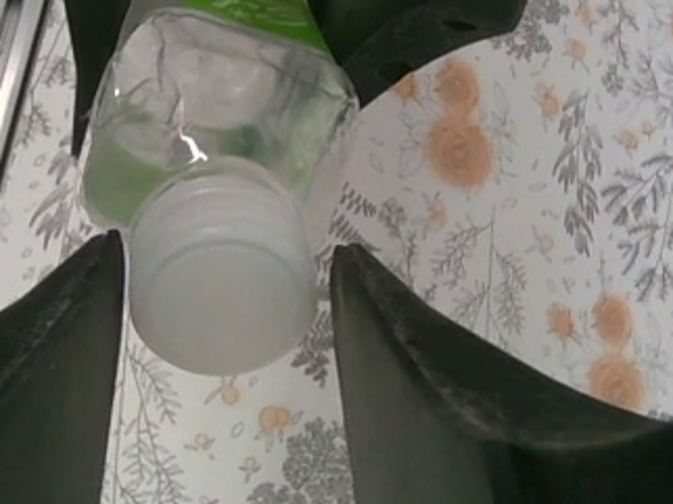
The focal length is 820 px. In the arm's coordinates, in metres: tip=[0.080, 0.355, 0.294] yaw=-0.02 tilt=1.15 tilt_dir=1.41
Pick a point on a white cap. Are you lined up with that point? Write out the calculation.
White cap: at (220, 252)
Spot straight below the gripper: (226, 259)
Gap right in the picture ~ -0.004 m
Gap up in the picture ~ 0.000 m
Picture right, in the arm's axes = (cos(yaw), sin(yaw)) = (cos(-0.02), sin(-0.02)) = (1.000, -0.020)
Picture up, in the arm's axes = (-sin(yaw), cos(yaw)) = (0.020, 1.000)
Move = gap right * picture right + gap up * picture up = -0.004 * (1.000, -0.020) + 0.000 * (0.020, 1.000) = (-0.004, 0.000) m
Target = tip + move = (0.080, 0.355) + (-0.004, 0.000) = (0.076, 0.355) m
Length of the move = sqrt((-0.004)**2 + 0.000**2) = 0.004 m
Lined up (within 0.02 m)? 0.004 < 0.02, so yes
